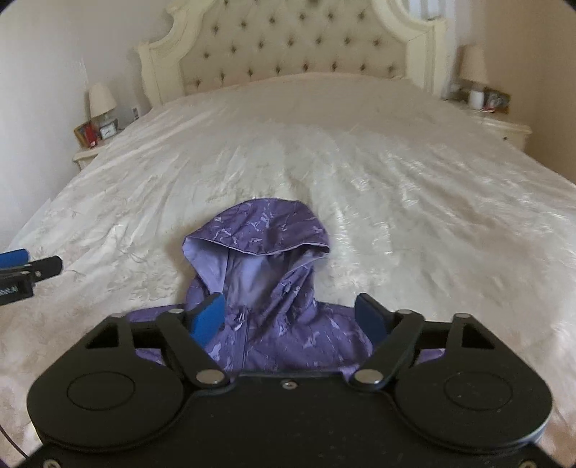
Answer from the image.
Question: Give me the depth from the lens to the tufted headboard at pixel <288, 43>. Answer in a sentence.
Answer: The camera is 46.6 inches from the tufted headboard at pixel <288, 43>.

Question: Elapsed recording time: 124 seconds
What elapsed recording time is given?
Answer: The elapsed recording time is 124 seconds.

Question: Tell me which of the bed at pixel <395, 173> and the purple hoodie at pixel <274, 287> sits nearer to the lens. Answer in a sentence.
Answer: The purple hoodie is closer.

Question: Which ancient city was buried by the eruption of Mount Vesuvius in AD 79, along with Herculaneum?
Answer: The city of Pompeii was buried by the eruption.

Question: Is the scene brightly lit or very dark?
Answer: Brightly lit

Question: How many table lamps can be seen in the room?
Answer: Two lamps

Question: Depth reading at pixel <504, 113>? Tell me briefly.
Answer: Somewhere near 45.8 inches.

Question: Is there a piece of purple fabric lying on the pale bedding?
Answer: Yes, there is

